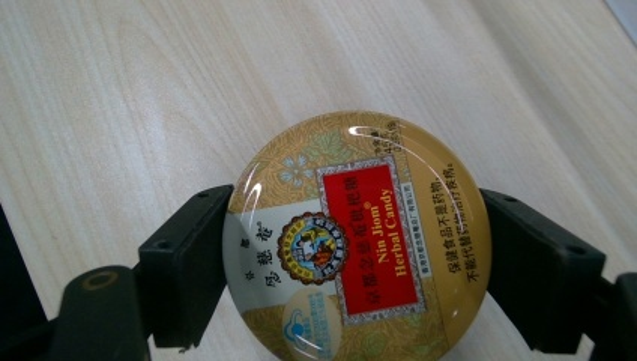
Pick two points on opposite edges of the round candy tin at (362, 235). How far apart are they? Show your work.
Real span ≈ 6.5 cm
Edge pixels: (224, 235), (489, 235)
Span in the image = 489 - 224 = 265 px
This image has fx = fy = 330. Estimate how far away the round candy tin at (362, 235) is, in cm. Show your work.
Distance from the camera = focal length · real span / span in the image = 330 · 6.5 / 265 = 8.1 cm
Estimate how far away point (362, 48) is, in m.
0.115
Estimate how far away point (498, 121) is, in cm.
11.2
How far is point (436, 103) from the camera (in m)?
0.113
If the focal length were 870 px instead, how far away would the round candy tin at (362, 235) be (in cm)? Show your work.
Distance from the camera = focal length · real span / span in the image = 870 · 6.5 / 265 = 21.3 cm
